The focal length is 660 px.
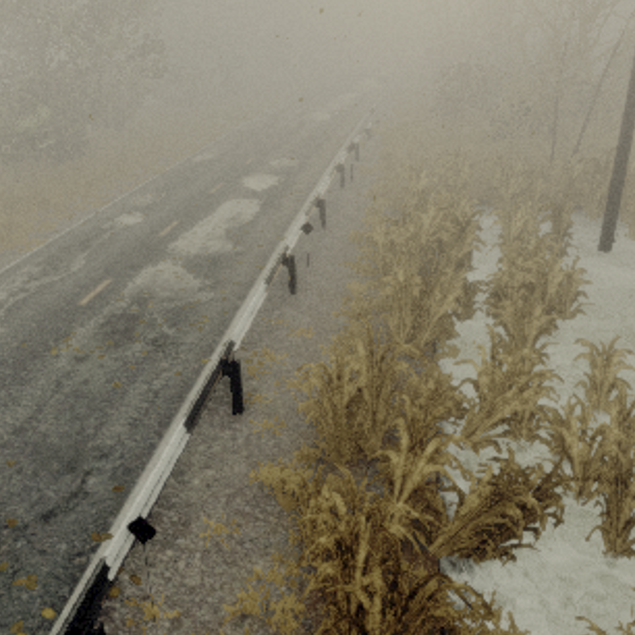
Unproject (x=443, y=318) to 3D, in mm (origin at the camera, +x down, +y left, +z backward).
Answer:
(-35, -2126, -12667)

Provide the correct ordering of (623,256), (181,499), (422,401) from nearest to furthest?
(181,499) < (422,401) < (623,256)

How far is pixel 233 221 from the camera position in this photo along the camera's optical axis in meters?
19.9

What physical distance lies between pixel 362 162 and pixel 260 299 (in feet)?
54.5

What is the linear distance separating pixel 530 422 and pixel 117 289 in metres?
9.06

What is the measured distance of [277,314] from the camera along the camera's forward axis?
46.3 ft

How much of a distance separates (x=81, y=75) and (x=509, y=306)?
83.5ft

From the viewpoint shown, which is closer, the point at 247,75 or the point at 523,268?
the point at 523,268

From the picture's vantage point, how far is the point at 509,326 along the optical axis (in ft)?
41.8

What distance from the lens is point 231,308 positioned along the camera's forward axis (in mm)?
14037

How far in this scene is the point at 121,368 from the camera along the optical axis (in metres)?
11.5

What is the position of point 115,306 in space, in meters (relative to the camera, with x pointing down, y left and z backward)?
(-0.26, 4.45, -13.98)

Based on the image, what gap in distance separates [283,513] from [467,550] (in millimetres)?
2122

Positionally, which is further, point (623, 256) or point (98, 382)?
point (623, 256)

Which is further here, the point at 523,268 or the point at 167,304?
the point at 167,304

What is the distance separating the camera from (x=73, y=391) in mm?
10710

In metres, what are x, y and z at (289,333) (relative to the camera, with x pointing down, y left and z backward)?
(0.27, 0.64, -13.32)

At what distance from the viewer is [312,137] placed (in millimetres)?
33211

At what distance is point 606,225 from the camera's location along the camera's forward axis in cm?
1755

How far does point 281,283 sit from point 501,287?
4.72m

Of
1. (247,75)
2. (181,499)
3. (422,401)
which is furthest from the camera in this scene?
(247,75)

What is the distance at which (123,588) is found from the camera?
731cm
